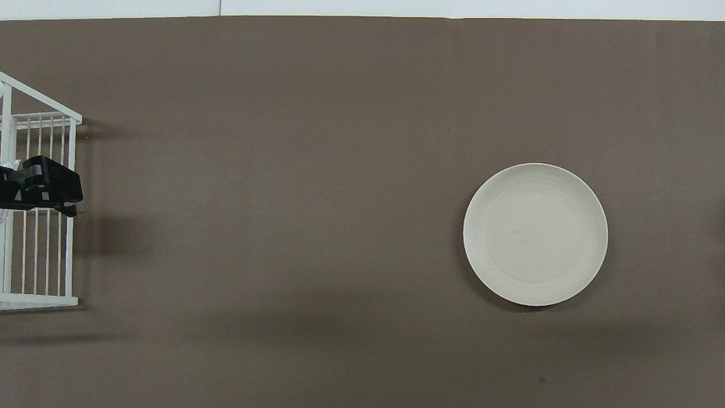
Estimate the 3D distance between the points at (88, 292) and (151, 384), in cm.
17.8
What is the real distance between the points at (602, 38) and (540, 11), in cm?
11.5
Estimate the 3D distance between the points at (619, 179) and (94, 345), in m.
0.879
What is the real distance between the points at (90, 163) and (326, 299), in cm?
45.3
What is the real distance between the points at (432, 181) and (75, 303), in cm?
59.6
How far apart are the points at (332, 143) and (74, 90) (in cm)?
43.8
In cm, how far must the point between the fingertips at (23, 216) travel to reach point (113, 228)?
32.0
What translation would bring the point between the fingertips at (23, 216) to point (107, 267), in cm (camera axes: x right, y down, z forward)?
-10.0, 6.5, 29.8
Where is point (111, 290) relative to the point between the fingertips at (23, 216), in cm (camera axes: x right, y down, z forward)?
-9.1, 10.2, 29.6
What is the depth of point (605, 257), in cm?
84.2
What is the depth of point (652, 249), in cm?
85.4
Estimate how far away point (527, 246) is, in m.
0.847
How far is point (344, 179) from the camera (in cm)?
87.5
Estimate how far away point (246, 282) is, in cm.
85.2
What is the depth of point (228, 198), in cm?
86.7
